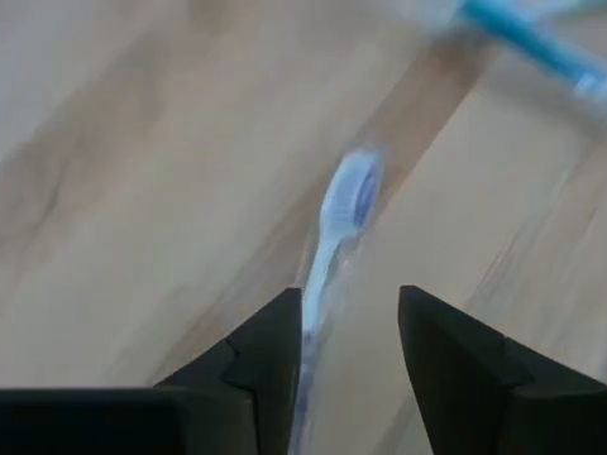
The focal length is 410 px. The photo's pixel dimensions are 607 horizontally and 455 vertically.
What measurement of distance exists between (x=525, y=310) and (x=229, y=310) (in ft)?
0.35

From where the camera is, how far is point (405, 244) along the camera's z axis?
0.494ft

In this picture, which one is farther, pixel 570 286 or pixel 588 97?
pixel 588 97

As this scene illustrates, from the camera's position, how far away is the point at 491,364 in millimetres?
63

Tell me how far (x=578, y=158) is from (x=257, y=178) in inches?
5.03

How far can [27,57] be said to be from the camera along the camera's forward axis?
17.8cm

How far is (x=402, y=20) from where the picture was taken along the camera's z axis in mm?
179

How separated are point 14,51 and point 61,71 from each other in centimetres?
2.4

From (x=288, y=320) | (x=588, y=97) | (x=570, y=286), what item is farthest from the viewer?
(x=588, y=97)

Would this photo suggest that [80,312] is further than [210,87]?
No

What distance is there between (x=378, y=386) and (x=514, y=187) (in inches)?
3.59

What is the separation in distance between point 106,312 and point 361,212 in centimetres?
9.7

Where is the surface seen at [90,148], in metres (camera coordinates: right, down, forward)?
(-0.084, -0.031, 0.165)

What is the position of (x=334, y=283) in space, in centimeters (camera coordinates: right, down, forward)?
(1.1, 2.0, 14.7)

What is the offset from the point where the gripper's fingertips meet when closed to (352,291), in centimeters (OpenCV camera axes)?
(0.4, 0.3, 3.7)

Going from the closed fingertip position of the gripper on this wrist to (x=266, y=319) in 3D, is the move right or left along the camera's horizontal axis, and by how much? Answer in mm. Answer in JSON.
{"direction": "left", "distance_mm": 21}

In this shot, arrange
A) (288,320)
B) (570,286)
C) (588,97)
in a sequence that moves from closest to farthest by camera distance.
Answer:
(288,320) → (570,286) → (588,97)

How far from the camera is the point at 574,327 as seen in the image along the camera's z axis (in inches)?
5.53

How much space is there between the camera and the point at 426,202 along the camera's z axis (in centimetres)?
15.5

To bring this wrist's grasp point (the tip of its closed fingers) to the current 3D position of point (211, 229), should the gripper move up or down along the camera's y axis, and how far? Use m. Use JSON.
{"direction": "up", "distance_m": 0.019}

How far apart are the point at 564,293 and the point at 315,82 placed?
126 millimetres

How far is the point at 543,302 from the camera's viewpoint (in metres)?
0.14

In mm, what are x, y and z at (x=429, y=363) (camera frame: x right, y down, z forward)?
(26, 28, 83)

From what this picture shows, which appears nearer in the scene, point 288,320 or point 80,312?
point 288,320

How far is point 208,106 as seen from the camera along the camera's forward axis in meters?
0.17

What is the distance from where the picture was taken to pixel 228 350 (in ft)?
0.23

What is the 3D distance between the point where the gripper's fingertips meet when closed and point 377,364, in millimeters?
42
